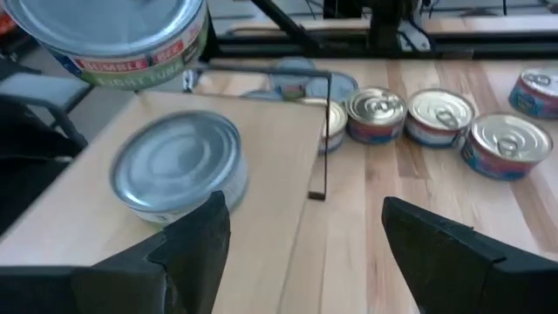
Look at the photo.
If the robot turned its wrist camera as little as possible so that the silvery lid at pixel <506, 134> just slipped out of view, would it turn left or right?
=> Left
With the camera's leftward direction counted as positive, is the sideways correction the gripper needs to line up with the silvery lid negative or positive?
=> Negative
Say the tin at pixel <377, 108> is blown rightward. Does it drift toward the edge or the middle of the image?
=> The edge
